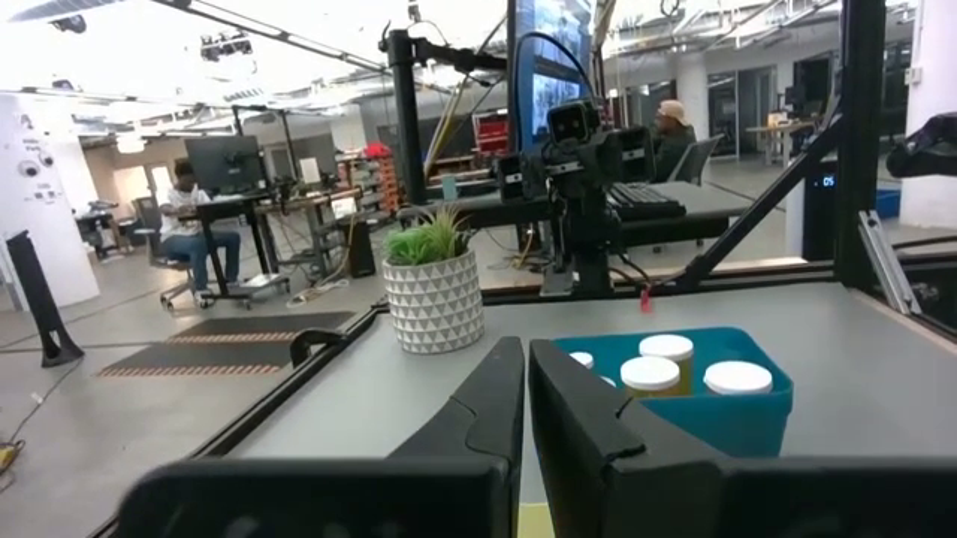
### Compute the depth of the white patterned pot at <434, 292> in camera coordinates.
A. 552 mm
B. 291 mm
A

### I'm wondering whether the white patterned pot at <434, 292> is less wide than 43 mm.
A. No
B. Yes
A

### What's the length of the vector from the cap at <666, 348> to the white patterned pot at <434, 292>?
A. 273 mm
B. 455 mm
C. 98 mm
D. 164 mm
A

